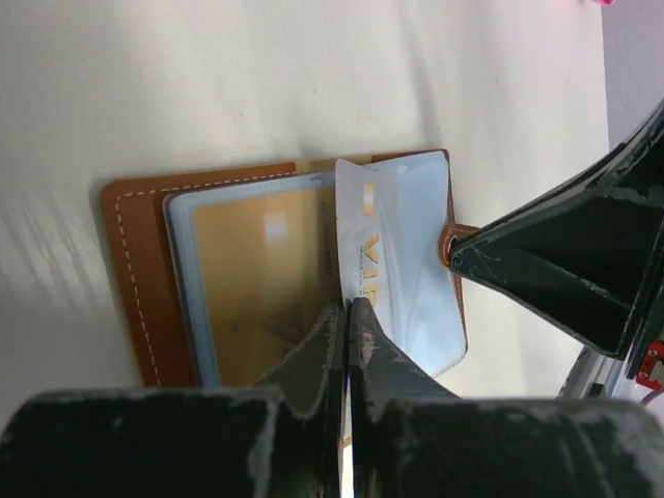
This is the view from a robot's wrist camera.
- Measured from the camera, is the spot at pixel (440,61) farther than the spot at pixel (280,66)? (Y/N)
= Y
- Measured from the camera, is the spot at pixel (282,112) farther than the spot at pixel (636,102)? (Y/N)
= N
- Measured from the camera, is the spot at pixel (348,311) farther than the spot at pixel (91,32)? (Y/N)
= Y
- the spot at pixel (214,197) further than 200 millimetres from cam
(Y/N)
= N
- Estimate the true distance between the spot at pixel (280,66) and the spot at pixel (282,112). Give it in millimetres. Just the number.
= 14
